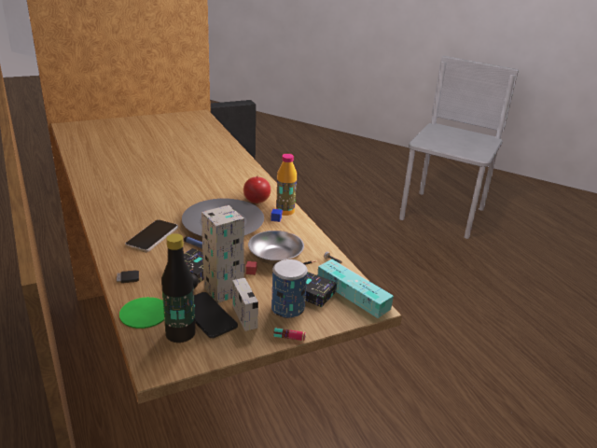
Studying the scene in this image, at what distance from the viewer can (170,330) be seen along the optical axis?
1194mm

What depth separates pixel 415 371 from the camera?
2.281 meters

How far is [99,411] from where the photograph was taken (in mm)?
2058

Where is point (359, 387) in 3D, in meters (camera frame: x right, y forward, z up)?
(0.229, 2.197, -0.614)

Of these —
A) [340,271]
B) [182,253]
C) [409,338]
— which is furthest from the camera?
[409,338]

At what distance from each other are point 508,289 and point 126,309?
2.047m

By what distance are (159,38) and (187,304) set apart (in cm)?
135.3

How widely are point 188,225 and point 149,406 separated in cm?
84.0

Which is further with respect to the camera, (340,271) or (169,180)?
(169,180)

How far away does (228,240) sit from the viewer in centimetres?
125.6

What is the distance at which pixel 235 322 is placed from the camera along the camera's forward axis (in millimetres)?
1255

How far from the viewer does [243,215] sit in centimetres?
166.2

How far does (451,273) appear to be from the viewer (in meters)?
2.888

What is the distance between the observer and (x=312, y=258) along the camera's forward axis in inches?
58.98

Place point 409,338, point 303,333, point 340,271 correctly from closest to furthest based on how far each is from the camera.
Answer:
1. point 303,333
2. point 340,271
3. point 409,338

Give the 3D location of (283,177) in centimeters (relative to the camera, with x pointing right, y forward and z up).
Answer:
(-4.2, 162.4, 12.7)

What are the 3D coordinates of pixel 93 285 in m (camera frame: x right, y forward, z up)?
(-0.873, 2.567, -0.261)

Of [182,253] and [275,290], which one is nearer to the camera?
[182,253]

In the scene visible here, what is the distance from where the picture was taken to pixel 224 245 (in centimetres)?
125.7

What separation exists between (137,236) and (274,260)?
37.4 centimetres

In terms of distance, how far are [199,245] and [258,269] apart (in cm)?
17.6

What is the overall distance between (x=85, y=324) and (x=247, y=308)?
57.52 inches

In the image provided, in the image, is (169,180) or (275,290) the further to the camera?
(169,180)
